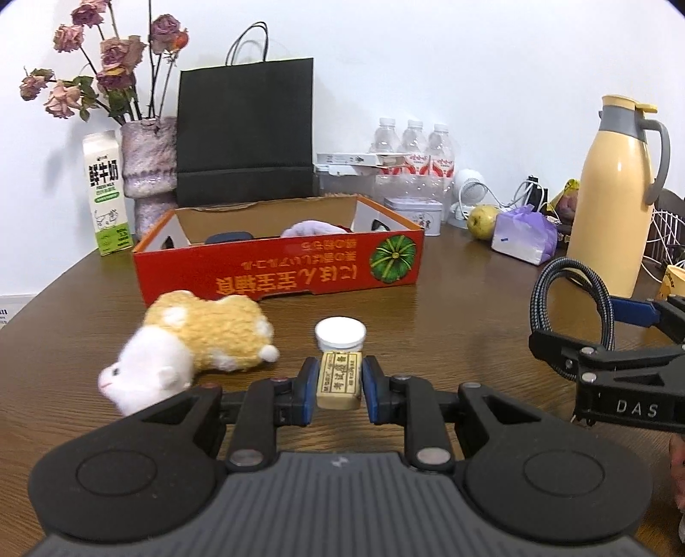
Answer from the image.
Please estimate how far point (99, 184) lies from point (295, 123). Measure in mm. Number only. 372
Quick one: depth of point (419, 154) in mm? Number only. 604
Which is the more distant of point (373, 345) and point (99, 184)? point (99, 184)
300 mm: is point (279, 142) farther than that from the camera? yes
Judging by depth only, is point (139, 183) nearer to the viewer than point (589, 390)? no
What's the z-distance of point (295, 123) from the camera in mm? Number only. 493
